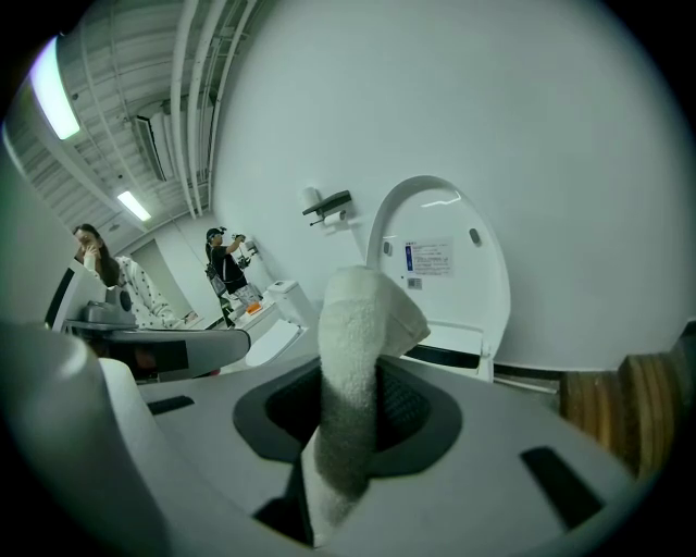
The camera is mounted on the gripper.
Question: Find the distance between point (261,160) and the camera.
A: 539.5 centimeters
B: 307.5 centimeters
C: 175.3 centimeters
D: 99.9 centimeters
Answer: D

Question: Find the distance between point (283,332) and the camera.
A: 22.8 centimeters
B: 38.7 centimeters
C: 65.5 centimeters
D: 111.0 centimeters
Answer: D

Question: Find the distance between the fluffy white cloth at (364,322) and the camera.
A: 8.9 centimeters
B: 24.8 centimeters
C: 12.6 centimeters
D: 17.7 centimeters
Answer: A

Question: Find the distance between point (425,312) and the camera.
A: 172.9 centimeters
B: 93.7 centimeters
C: 319.3 centimeters
D: 50.7 centimeters
Answer: D

Question: Find the distance between point (257,363) and the camera.
A: 413.9 centimeters
B: 89.0 centimeters
C: 148.6 centimeters
D: 248.0 centimeters
Answer: B

